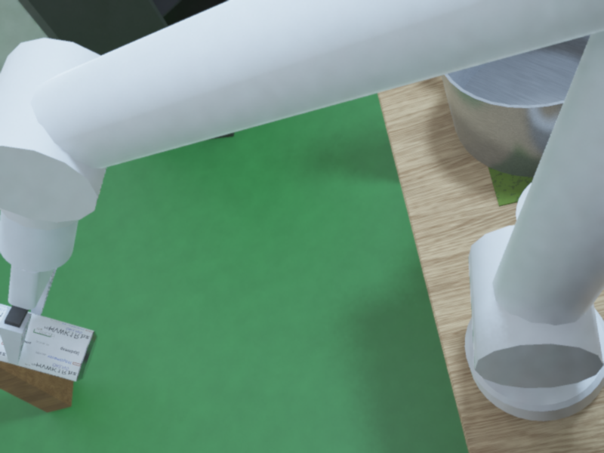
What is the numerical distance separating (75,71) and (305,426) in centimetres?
122.4

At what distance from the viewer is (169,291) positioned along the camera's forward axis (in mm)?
1859

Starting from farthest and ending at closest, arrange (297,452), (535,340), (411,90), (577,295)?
(297,452) > (411,90) > (535,340) > (577,295)

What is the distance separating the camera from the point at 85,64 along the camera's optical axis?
452 millimetres

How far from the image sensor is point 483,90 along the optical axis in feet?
2.653

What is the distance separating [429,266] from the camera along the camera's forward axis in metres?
0.715

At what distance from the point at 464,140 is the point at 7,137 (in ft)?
1.593

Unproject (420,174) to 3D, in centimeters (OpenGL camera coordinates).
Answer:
(13.5, 5.9, -78.1)

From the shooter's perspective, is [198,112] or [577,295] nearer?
[198,112]

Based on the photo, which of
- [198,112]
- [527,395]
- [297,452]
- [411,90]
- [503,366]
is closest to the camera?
[198,112]

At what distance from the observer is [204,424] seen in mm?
1615

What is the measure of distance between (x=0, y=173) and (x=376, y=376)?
1.192 metres

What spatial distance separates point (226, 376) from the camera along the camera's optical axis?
1.665 m

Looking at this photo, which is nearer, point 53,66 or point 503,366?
point 53,66

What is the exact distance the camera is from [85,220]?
6.914ft

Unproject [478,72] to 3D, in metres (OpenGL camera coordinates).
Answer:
(0.212, 0.186, -0.827)

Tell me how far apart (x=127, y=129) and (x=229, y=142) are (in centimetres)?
168.1

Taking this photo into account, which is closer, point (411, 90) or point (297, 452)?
point (411, 90)

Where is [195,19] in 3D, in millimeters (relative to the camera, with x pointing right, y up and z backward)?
(-60, 116, -385)

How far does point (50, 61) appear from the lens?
0.491m

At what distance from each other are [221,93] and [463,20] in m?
0.140

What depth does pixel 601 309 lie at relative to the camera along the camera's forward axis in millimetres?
635

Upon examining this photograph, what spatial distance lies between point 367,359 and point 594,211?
4.068 ft
